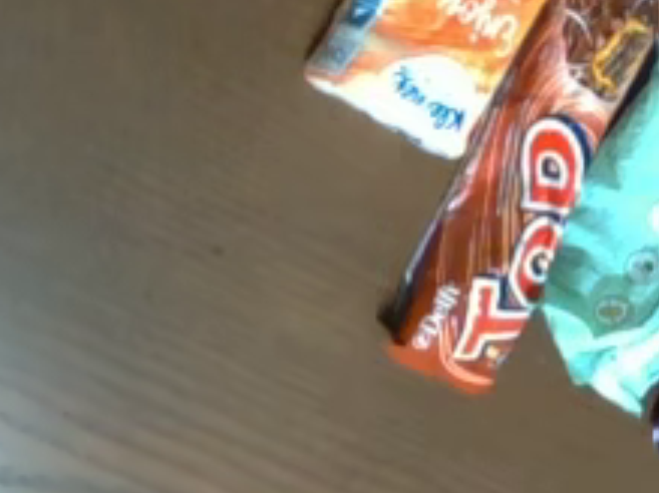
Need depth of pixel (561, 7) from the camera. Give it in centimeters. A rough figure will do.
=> 31 centimeters
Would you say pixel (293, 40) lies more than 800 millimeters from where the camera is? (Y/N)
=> N
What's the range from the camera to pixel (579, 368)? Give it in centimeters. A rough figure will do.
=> 36 centimeters
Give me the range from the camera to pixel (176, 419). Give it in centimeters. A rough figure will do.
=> 34 centimeters
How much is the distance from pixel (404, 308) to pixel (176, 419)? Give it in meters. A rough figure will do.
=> 0.09 meters
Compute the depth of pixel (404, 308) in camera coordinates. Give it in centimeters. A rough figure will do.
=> 35 centimeters
